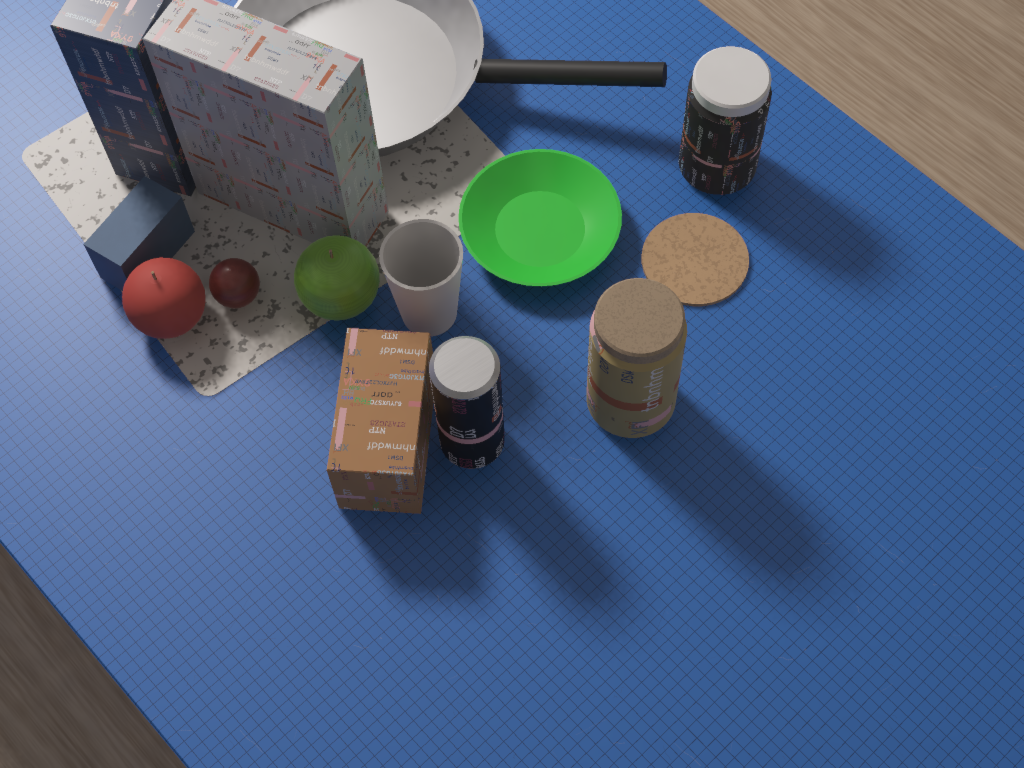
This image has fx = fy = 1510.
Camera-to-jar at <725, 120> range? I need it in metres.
1.24m
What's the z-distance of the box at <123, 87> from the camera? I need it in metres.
1.23m
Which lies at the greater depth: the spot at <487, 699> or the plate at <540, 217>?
the plate at <540, 217>
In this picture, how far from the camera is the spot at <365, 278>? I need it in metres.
1.25m
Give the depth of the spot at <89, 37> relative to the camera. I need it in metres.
1.18m
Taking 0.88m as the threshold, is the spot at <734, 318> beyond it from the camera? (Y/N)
Y
